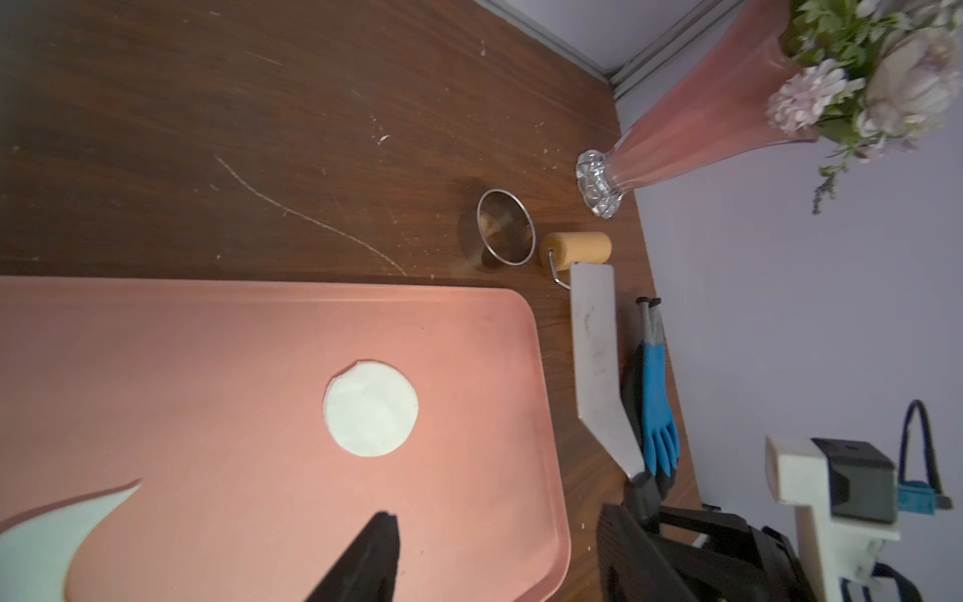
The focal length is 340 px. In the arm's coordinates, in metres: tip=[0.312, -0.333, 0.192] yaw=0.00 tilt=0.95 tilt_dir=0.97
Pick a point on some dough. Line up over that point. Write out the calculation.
Dough: at (369, 398)
Where the gripper would land: (322, 459)
Offset right in the image ≈ 0.027 m
Offset up in the image ≈ 0.038 m
Image right, in the arm's axes = (cos(yaw), sin(yaw)) = (cos(0.00), sin(0.00)) = (1.000, 0.000)
Image up, in the arm's axes = (-sin(yaw), cos(yaw)) = (0.000, 1.000)
Move = offset right × image right + offset up × image up = 0.027 × (1.000, 0.000) + 0.038 × (0.000, 1.000) = (0.027, 0.038) m
New position = tip + move = (0.312, -0.333) + (0.027, 0.038) = (0.339, -0.295) m
Length of the move = √(0.027² + 0.038²) = 0.047 m
Lined up before moving (within 0.02 m)? 0.047 ≥ 0.02, so no
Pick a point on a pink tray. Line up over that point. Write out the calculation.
Pink tray: at (165, 381)
Where the gripper would land: (322, 459)
Offset right in the image ≈ -0.086 m
Offset up in the image ≈ 0.044 m
Image right, in the arm's axes = (cos(yaw), sin(yaw)) = (cos(0.00), sin(0.00)) = (1.000, 0.000)
Image up, in the arm's axes = (-sin(yaw), cos(yaw)) = (0.000, 1.000)
Move = offset right × image right + offset up × image up = -0.086 × (1.000, 0.000) + 0.044 × (0.000, 1.000) = (-0.086, 0.044) m
New position = tip + move = (0.312, -0.333) + (-0.086, 0.044) = (0.226, -0.289) m
Length of the move = √((-0.086)² + 0.044²) = 0.097 m
Lined up before moving (within 0.02 m)? 0.097 ≥ 0.02, so no
